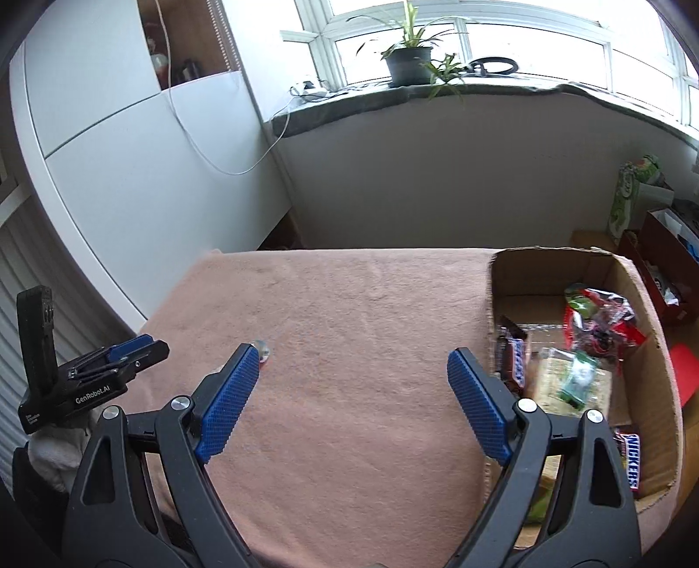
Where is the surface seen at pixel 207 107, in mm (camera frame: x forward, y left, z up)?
(504, 360, 441)

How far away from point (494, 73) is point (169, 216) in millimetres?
1329

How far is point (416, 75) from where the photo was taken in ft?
1.771

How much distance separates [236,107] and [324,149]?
0.971ft

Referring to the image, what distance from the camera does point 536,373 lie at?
170mm

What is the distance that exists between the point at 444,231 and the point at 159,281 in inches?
31.01

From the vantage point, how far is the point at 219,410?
73 millimetres

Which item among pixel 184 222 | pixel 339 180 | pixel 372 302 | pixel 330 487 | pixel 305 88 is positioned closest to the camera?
pixel 330 487

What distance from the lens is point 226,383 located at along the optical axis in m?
0.082

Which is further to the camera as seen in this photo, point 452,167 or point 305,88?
point 305,88

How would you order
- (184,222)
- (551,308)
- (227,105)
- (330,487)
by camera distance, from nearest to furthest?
(330,487)
(551,308)
(184,222)
(227,105)

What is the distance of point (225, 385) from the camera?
0.081 meters

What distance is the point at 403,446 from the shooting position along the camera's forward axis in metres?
0.193

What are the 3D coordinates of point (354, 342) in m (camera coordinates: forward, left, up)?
(0.286, -0.005, -0.063)

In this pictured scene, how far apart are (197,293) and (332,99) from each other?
60.9 cm

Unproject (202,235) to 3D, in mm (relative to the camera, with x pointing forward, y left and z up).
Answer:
(565, 348, 112)

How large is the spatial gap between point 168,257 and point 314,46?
1.282 meters

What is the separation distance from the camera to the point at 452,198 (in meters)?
0.711

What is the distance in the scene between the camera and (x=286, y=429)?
0.742 feet

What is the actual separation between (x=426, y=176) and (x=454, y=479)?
710mm

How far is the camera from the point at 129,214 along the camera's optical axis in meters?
0.374

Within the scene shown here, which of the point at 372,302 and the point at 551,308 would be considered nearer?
the point at 551,308
